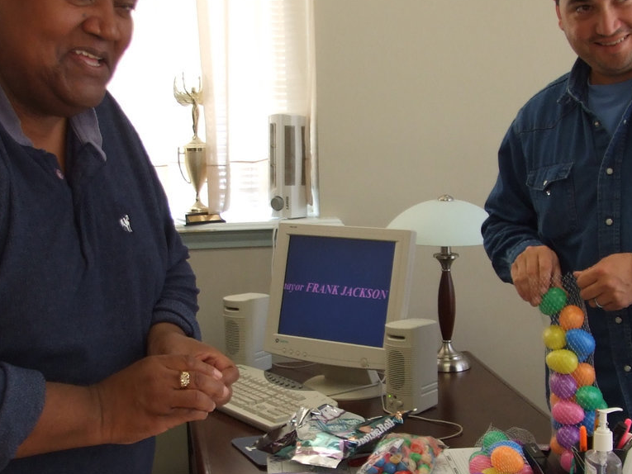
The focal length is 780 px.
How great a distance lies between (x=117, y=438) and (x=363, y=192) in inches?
67.4

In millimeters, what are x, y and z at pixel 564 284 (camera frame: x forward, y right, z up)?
(1399, 439, -84)

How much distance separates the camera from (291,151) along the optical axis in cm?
260

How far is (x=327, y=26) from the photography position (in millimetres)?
2555

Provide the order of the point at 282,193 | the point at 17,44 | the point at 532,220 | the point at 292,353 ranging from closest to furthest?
the point at 17,44 → the point at 532,220 → the point at 292,353 → the point at 282,193

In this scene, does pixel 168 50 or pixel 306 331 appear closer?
pixel 306 331

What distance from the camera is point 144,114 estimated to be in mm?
2694

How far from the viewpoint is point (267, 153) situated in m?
2.75

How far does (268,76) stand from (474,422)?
1.47m

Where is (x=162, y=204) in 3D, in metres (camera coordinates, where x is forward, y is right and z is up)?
(1.33, -0.26, 0.06)

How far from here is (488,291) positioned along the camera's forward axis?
2.70 metres

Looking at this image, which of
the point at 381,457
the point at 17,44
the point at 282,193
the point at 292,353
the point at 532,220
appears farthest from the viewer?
the point at 282,193

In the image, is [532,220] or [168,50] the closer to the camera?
[532,220]

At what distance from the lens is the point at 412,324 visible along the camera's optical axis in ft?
6.04

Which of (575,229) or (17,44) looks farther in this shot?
(575,229)

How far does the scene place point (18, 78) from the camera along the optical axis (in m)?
1.04

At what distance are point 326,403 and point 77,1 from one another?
1.09 meters

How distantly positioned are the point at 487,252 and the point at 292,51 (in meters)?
1.30

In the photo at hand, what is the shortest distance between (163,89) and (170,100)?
44mm

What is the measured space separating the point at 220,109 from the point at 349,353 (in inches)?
43.5

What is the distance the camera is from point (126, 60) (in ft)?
8.67

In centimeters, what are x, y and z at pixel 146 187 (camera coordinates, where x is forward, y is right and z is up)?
(129, -28, 8)

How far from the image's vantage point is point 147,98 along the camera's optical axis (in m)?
2.70
